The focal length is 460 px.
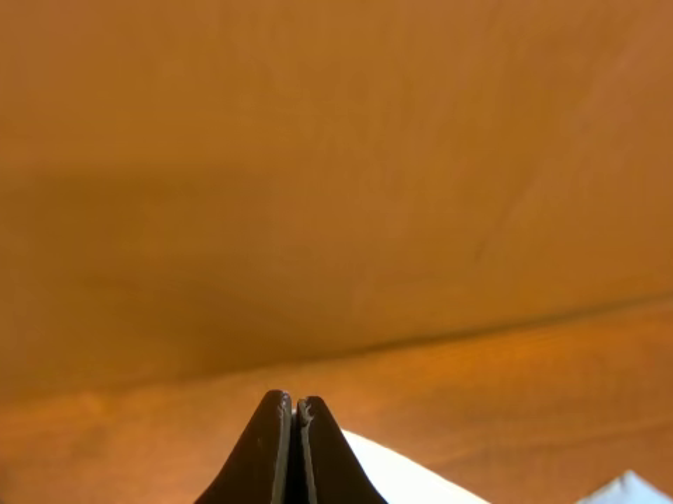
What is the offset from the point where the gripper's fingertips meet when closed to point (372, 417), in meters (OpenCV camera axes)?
(0.054, 0.179, 0.494)

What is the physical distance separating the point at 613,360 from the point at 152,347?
2.222 feet

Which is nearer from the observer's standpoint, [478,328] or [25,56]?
[25,56]

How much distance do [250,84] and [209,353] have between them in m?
0.351

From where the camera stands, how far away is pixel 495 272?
0.558 meters

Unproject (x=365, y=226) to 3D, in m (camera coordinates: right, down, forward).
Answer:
(0.024, -0.023, 0.403)

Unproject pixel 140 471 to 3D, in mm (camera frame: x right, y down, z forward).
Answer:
(-218, 245, 487)

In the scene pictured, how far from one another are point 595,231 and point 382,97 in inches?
14.82

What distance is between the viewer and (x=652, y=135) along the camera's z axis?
1.421 feet

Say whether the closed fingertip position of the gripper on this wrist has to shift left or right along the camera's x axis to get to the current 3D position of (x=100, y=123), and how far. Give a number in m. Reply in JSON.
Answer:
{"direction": "left", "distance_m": 0.125}

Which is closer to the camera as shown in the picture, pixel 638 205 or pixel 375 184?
pixel 375 184

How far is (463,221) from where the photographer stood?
448 millimetres

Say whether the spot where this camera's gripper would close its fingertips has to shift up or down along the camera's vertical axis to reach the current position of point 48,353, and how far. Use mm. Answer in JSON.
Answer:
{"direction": "down", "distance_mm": 68}

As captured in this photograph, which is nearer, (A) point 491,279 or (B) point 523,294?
(A) point 491,279

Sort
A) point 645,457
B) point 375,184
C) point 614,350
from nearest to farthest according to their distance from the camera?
point 375,184 → point 645,457 → point 614,350

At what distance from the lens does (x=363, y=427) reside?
0.578 meters

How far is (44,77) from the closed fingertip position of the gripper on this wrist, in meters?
0.221

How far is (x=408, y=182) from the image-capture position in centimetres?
37.3

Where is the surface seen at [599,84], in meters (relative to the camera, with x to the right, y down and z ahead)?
(0.196, -0.126, 0.358)

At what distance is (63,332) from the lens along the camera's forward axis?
0.406m

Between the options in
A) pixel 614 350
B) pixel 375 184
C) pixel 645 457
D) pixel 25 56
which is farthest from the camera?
pixel 614 350

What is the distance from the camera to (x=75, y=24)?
0.203 m

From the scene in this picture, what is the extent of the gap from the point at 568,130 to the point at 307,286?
0.872ft

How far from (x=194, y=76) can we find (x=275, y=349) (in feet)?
1.257

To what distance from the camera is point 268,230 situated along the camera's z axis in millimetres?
368

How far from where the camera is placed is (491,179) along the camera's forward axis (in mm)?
407

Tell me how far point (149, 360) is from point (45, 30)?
1.247 ft
